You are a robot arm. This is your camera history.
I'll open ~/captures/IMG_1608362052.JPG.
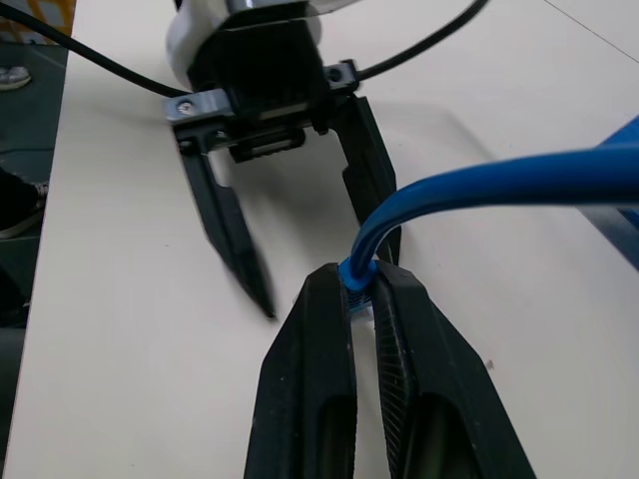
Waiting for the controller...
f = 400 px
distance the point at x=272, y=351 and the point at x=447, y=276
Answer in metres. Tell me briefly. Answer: Close to 0.116 meters.
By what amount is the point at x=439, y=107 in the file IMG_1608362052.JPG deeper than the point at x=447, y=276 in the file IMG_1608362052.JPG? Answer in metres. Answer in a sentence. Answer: Depth difference is 0.069 meters.
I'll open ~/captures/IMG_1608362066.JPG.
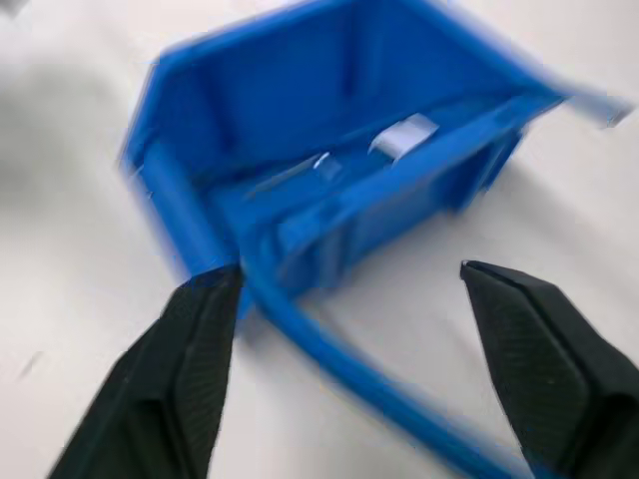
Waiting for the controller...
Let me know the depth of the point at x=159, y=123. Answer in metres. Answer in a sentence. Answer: It's about 0.193 meters away.
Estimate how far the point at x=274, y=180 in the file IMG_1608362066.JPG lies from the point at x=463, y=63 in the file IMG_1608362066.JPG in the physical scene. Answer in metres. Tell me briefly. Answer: About 0.117 meters apart.
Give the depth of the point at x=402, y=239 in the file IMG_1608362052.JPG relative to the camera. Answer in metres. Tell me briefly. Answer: About 0.175 meters.
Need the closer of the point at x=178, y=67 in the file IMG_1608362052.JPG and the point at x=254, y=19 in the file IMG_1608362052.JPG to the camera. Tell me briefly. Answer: Going with the point at x=254, y=19 in the file IMG_1608362052.JPG.
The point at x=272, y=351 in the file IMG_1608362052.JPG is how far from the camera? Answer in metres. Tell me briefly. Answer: Depth: 0.069 meters.
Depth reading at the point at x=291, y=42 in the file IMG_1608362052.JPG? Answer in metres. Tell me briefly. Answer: 0.133 meters.
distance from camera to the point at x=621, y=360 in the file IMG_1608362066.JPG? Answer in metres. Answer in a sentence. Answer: The depth is 0.061 meters.
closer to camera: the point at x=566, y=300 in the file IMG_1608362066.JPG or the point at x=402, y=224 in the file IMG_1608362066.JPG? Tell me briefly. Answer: Closer: the point at x=566, y=300 in the file IMG_1608362066.JPG
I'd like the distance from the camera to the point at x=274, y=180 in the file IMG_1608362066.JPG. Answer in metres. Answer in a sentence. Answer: The camera is 0.233 meters from the point at x=274, y=180 in the file IMG_1608362066.JPG.
